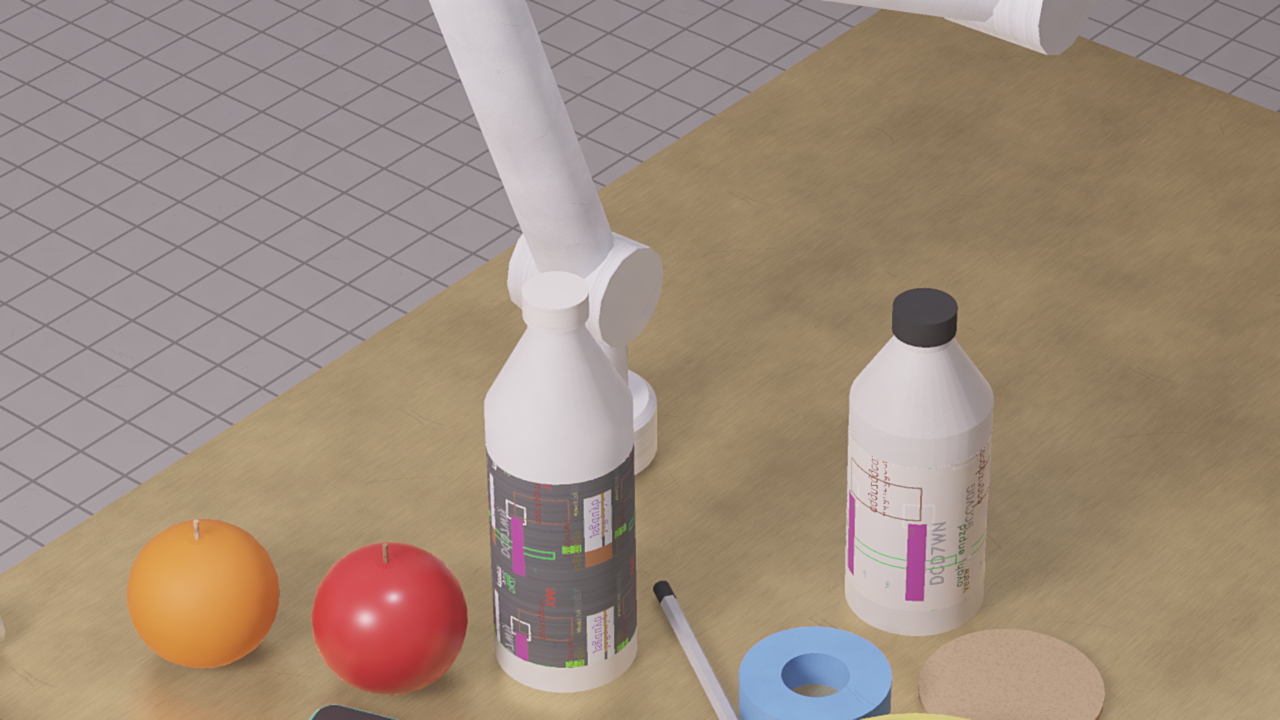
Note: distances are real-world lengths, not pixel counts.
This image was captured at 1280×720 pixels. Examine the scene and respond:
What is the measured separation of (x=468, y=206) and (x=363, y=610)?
5.251 ft

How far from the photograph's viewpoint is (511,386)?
1.68 metres

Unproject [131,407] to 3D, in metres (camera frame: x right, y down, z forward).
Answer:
(-0.416, 0.039, 3.054)

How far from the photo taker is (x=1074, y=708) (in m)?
1.74

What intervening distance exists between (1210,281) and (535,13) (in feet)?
5.32

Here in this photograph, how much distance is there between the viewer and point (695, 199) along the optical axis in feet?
6.90

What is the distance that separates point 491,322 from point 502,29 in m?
0.35

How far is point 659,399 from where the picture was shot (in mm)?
1946

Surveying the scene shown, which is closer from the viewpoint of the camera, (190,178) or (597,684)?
(597,684)

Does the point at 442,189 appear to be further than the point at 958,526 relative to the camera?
Yes

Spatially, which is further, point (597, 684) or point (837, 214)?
point (837, 214)

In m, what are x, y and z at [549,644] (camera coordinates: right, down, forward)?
(-0.042, 0.132, 1.739)

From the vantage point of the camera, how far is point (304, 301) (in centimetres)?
317.7

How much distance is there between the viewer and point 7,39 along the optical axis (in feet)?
11.62

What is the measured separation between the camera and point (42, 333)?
3143 mm

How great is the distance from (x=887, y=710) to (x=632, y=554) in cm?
13.8

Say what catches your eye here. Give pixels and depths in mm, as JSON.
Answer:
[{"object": "bottle", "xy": [561, 499], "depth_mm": 1689}]

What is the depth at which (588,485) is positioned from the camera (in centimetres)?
168.8
